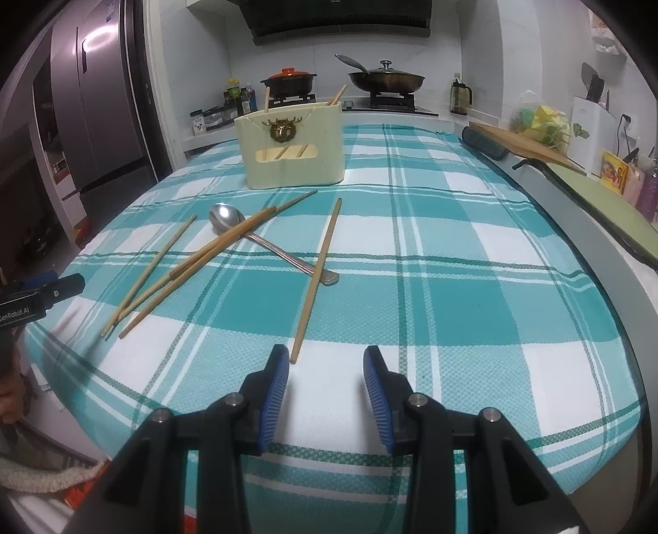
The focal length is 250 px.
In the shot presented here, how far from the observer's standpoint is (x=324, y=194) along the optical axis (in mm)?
341

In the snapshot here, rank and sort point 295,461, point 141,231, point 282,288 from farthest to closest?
point 141,231, point 282,288, point 295,461

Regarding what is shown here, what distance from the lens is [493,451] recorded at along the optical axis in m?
0.049

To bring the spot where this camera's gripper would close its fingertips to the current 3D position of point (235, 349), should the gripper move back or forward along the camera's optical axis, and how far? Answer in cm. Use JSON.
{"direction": "forward", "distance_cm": 3.9}

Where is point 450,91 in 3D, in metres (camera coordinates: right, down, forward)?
(0.662, -1.017, 0.913)

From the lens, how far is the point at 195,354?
6.51 inches

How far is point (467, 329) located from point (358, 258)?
116 millimetres

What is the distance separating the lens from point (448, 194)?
1.060 ft

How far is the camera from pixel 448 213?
11.12 inches

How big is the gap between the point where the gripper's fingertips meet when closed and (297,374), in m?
0.035

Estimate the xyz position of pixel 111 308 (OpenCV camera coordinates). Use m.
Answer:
(-0.242, 0.028, 0.210)

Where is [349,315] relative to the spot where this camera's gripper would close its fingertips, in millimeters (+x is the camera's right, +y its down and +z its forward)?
(17, -14, 56)

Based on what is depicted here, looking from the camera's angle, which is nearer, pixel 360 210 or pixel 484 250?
pixel 484 250

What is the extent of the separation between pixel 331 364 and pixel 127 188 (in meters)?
1.336

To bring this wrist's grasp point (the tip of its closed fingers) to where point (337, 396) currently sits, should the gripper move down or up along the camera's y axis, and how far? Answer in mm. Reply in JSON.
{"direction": "down", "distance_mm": 30}

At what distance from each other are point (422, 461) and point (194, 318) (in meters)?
0.196

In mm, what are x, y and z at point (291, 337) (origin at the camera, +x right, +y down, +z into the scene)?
(-23, 37, 175)

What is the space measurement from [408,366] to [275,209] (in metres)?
0.243

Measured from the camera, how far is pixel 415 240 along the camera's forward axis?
24.5 centimetres

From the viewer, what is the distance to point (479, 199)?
30.9cm

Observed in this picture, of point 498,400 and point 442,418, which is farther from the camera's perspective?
point 498,400

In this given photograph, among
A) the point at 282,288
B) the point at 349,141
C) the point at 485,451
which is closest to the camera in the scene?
the point at 485,451

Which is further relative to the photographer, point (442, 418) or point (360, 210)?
point (360, 210)

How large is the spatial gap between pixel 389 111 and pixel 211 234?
2.601 ft

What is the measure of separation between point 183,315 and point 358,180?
1.017 ft

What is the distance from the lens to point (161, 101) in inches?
23.94

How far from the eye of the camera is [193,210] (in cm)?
36.1
